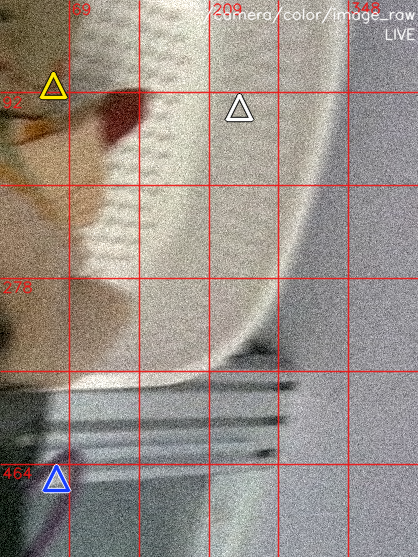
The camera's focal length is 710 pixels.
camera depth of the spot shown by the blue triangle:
46cm
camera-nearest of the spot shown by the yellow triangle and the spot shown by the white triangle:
the spot shown by the yellow triangle
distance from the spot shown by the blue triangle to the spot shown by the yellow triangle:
26cm
